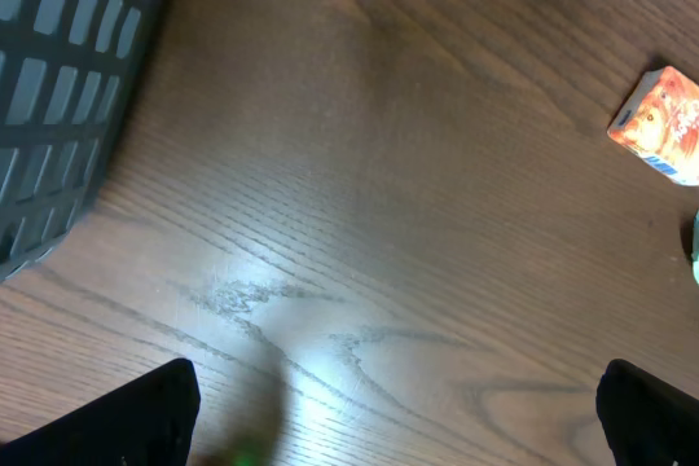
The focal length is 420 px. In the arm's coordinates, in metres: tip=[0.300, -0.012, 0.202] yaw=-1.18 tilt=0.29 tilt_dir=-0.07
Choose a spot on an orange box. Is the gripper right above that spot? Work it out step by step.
Orange box: pixel (676, 127)
Going straight down, the gripper lands at: (355, 223)
Offset right in the picture ≈ 0.216 m
Offset up in the picture ≈ 0.069 m
Picture right, in the arm's axes = (cos(yaw), sin(yaw)) = (cos(-1.18), sin(-1.18)) = (0.381, -0.925)
Picture up, in the arm's axes = (-sin(yaw), cos(yaw)) = (0.925, 0.381)
Move = offset right × picture right + offset up × picture up = 0.216 × (0.381, -0.925) + 0.069 × (0.925, 0.381) = (0.146, -0.174) m
Goal = tip + move = (0.300, -0.012) + (0.146, -0.174) = (0.446, -0.186) m
Length of the move = √(0.146² + (-0.174)²) = 0.227 m
Lined up (within 0.02 m)? 0.227 ≥ 0.02, so no
